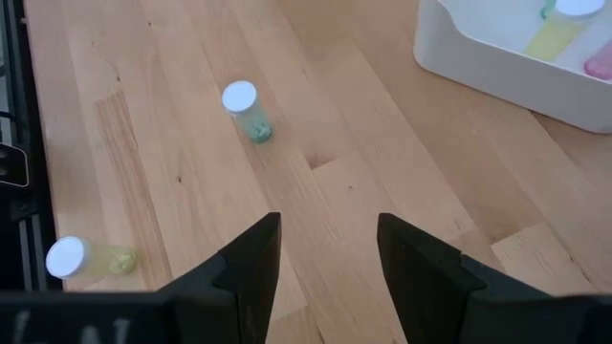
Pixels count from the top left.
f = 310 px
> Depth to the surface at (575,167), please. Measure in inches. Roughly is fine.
Looks like 10 in.
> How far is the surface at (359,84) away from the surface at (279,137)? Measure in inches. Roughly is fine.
The distance is about 4 in.
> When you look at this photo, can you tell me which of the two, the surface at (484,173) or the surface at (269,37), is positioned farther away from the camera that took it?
That would be the surface at (269,37).
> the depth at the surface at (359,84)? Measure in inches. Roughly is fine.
Estimated at 11 in.
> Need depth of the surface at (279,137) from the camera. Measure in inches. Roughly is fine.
The camera is 11 in from the surface at (279,137).
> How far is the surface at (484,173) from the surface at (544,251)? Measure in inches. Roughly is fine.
Around 3 in.
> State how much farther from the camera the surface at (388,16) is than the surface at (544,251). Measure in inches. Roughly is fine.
By about 3 in.
